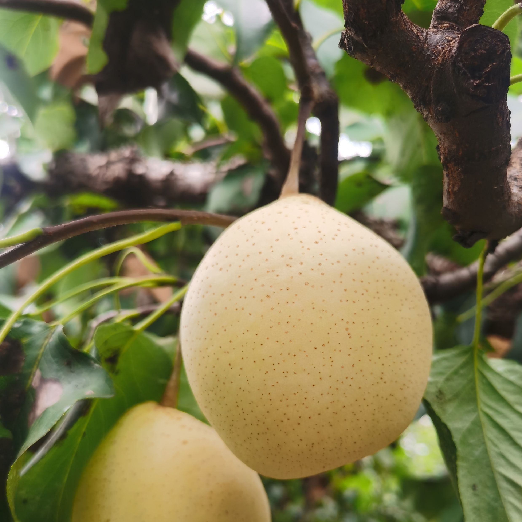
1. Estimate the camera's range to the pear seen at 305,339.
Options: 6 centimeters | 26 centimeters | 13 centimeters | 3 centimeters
26 centimeters
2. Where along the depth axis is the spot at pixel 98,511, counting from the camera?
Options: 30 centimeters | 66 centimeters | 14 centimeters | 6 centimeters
30 centimeters
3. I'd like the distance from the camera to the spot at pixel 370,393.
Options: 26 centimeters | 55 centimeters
26 centimeters
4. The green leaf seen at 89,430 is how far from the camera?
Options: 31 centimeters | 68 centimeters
31 centimeters
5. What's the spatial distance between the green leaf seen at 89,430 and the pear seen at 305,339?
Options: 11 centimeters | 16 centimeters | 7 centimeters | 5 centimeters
11 centimeters
